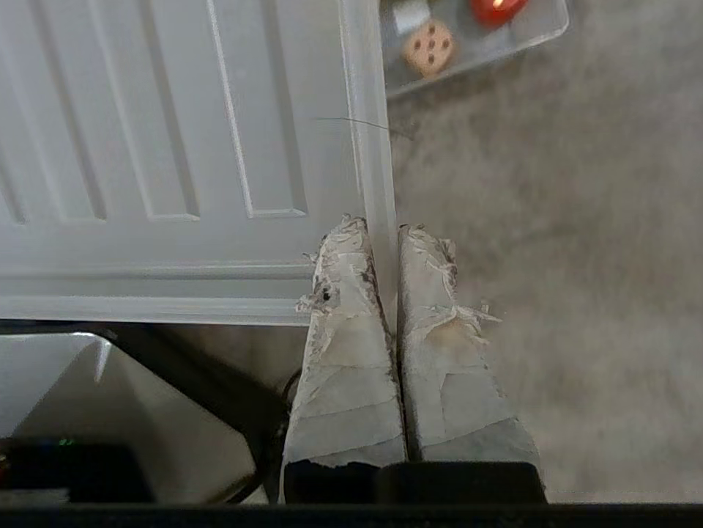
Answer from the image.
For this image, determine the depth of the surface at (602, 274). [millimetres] 621
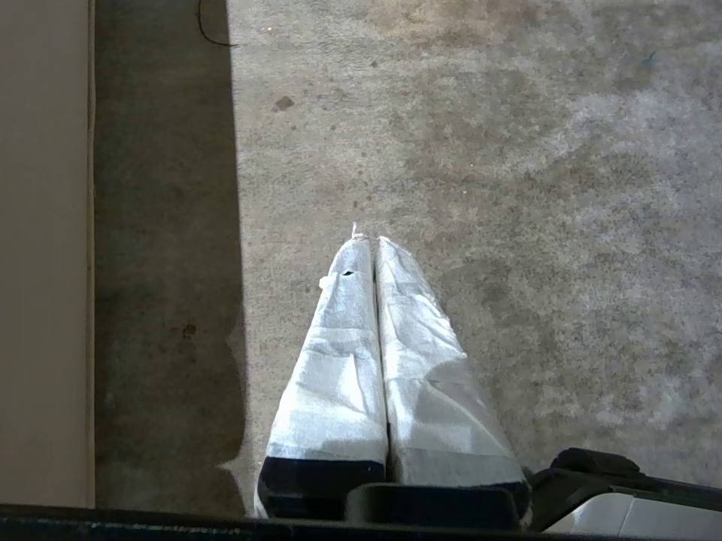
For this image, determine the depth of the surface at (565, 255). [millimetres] 690
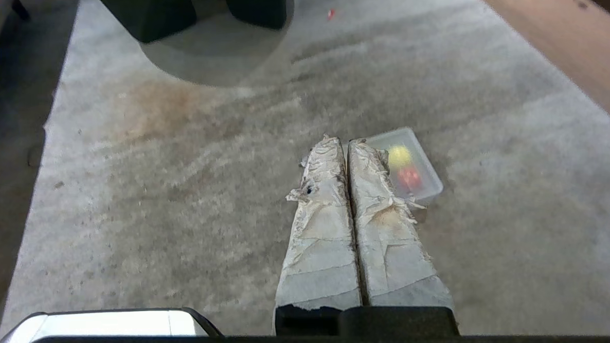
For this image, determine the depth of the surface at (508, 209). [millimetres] 745
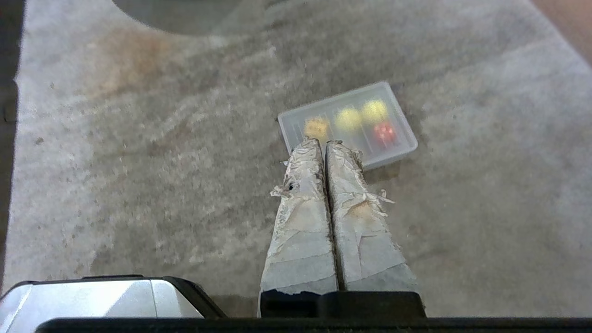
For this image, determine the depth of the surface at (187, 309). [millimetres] 403
